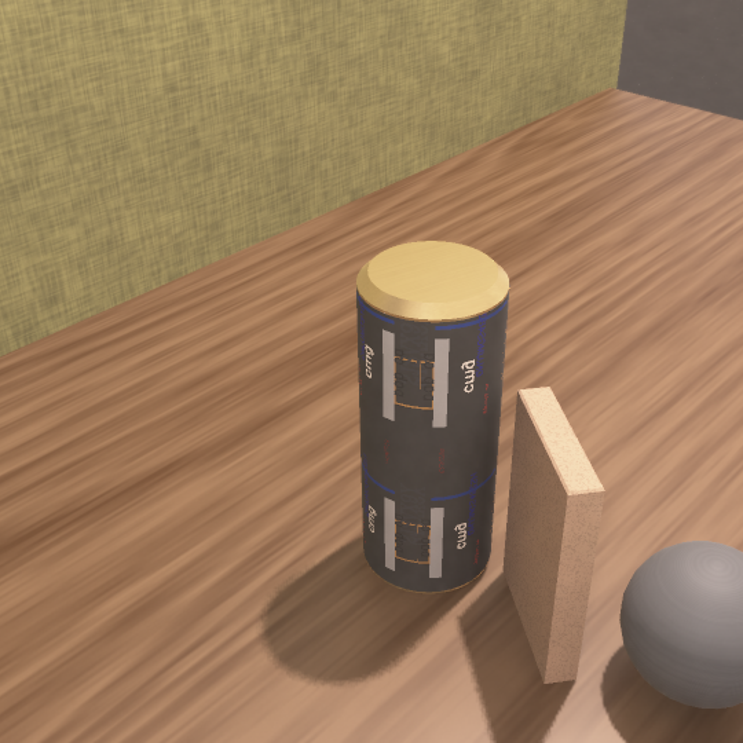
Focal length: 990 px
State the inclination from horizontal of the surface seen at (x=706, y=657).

64 deg.

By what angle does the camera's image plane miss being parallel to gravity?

34 deg.

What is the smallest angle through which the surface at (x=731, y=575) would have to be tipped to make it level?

10 deg.

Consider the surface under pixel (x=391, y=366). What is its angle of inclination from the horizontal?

90 deg.

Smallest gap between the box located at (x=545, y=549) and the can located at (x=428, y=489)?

0.6 cm.

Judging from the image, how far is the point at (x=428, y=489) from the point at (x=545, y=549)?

4.8 cm.

